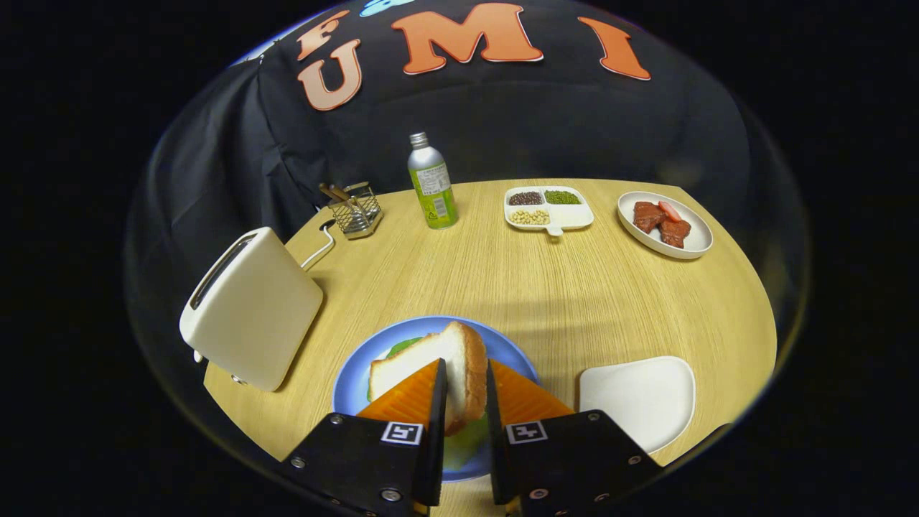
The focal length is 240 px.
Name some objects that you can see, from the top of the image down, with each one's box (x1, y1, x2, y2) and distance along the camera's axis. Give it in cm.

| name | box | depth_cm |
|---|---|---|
| green bottle | [408, 132, 458, 229] | 35.3 |
| metal wire basket | [328, 182, 383, 240] | 45.9 |
| white divided tray | [504, 186, 594, 236] | 38.5 |
| blue plate | [332, 316, 538, 483] | 19.1 |

